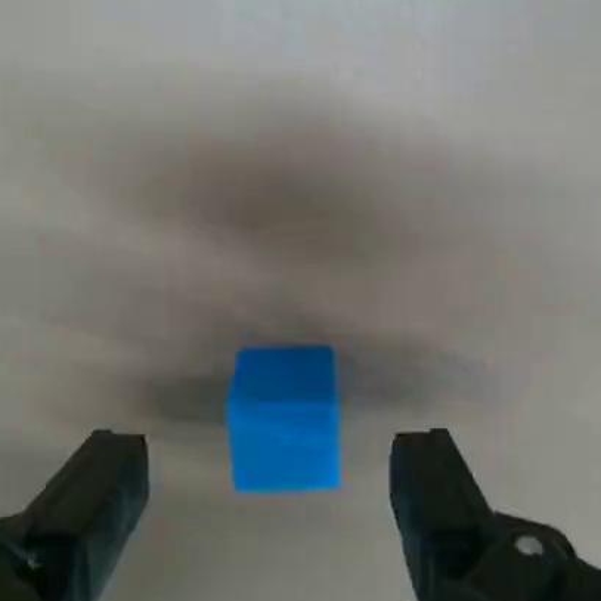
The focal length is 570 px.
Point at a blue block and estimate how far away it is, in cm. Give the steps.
Location: (287, 418)
Endpoints: (280, 348), (285, 492)
Apparent size = sqrt((285 - 280)**2 + (492 - 348)**2) = 144 px
Physical size ~ 4.8 cm
Distance from the camera = focal length * physical size / apparent size = 570 * 4.8 / 144 = 19.0 cm
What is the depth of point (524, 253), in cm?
19.4
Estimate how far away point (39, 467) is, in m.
0.224
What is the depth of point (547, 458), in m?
0.223
